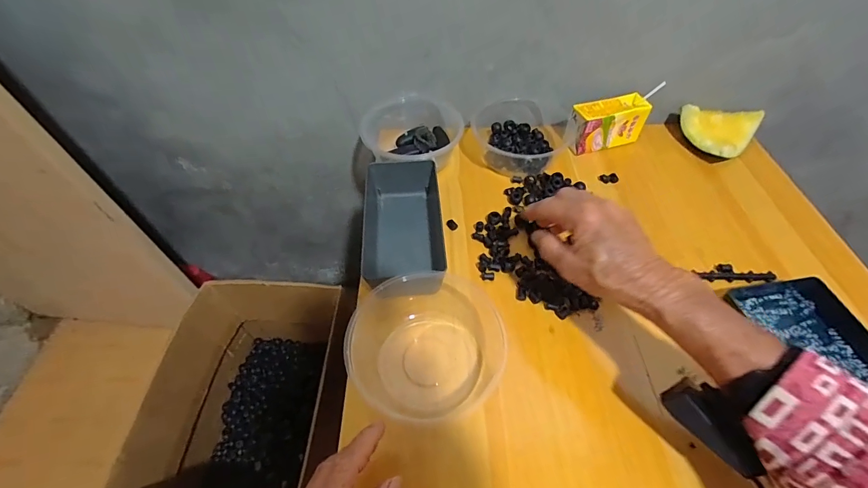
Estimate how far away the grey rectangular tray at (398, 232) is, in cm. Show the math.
Edges: (403, 161), (403, 275)
Real size ≈ 14.2 cm
Size in pixels = 275 - 161 = 114 px
Focal length ≈ 390 px
Depth = focal length * real size / size in pixels = 390 * 14.2 / 114 = 48.6 cm
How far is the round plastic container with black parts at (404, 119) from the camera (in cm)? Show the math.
Edges: (358, 129), (464, 129)
Real size ≈ 15.9 cm
Size in pixels = 464 - 358 = 106 px
Depth = focal length * real size / size in pixels = 390 * 15.9 / 106 = 58.5 cm
